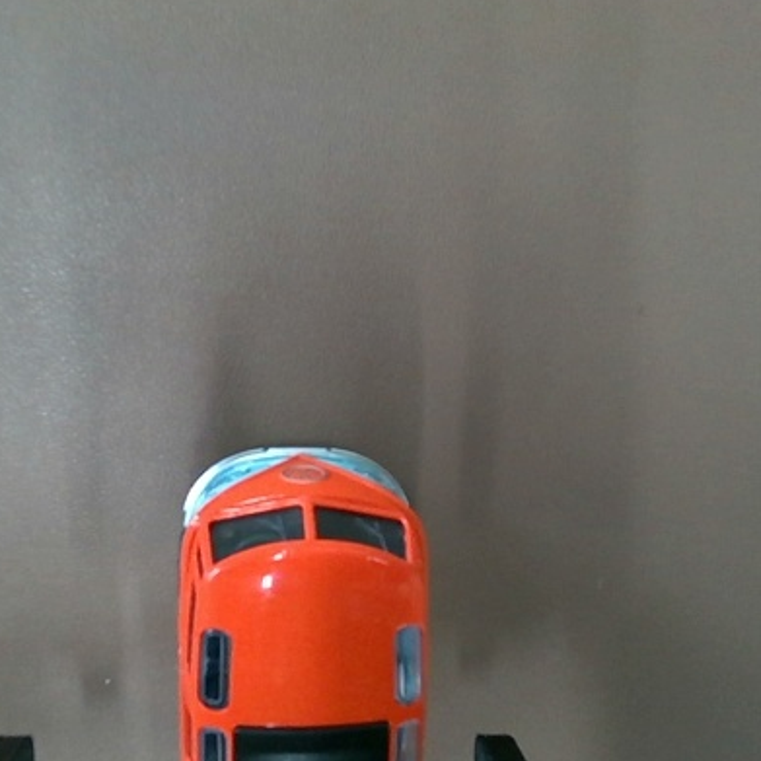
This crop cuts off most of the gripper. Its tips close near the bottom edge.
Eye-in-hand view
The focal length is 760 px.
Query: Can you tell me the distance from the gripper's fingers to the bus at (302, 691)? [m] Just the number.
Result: 0.046
